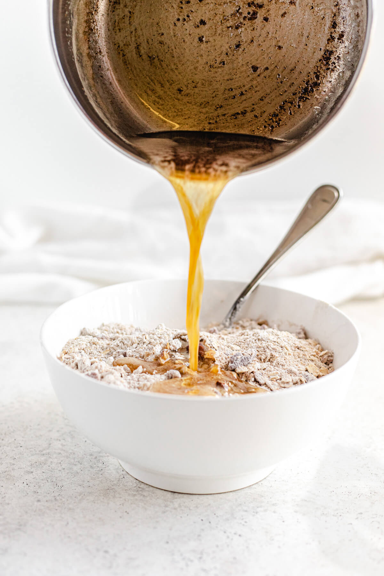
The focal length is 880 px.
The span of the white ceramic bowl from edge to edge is 15 cm.
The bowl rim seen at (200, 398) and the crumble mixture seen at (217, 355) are 10 cm apart.
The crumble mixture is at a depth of 53 cm.
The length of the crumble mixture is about 16 cm.
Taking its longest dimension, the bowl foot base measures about 8 cm.
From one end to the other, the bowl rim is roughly 16 cm.
